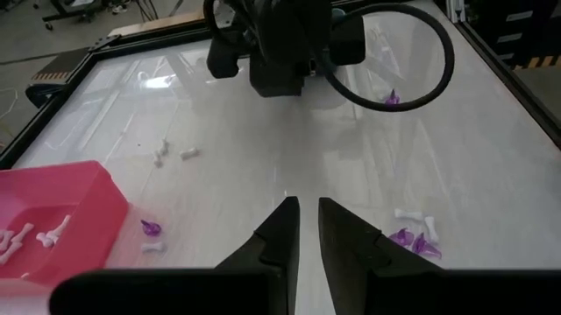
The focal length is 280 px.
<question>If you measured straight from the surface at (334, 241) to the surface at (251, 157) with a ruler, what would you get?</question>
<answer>28.4 cm</answer>
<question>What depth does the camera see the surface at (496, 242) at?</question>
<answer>23.8 cm</answer>
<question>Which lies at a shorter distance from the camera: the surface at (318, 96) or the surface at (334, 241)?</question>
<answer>The surface at (334, 241)</answer>
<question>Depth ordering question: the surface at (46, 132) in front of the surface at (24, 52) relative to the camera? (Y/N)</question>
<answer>Y</answer>
